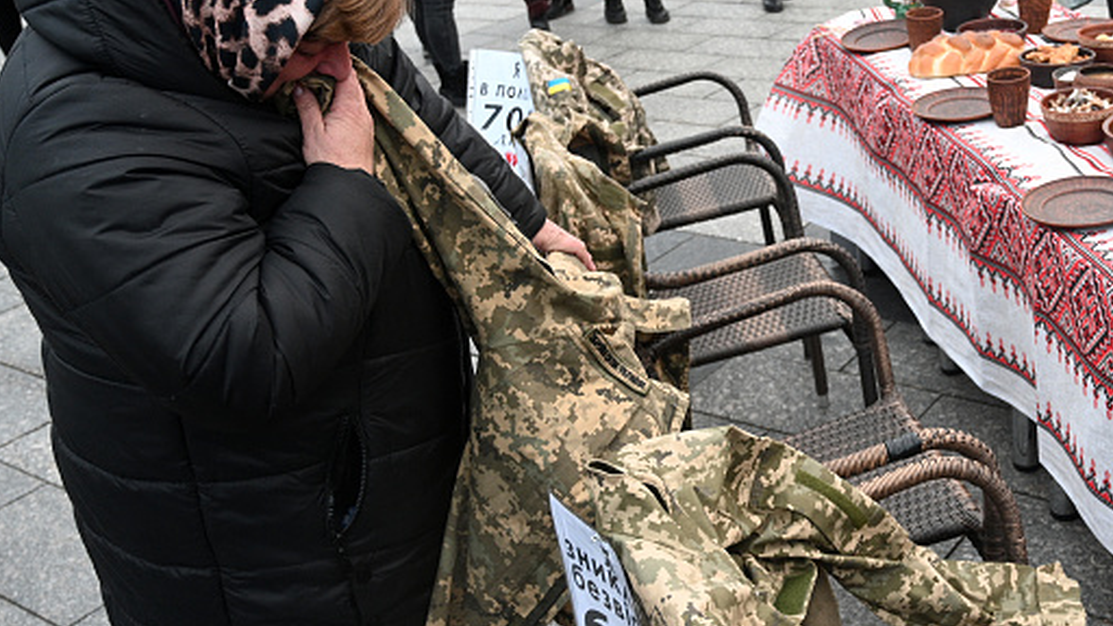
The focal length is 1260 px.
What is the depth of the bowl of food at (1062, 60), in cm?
342.2
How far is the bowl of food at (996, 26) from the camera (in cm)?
381.1
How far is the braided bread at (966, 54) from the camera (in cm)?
360.4
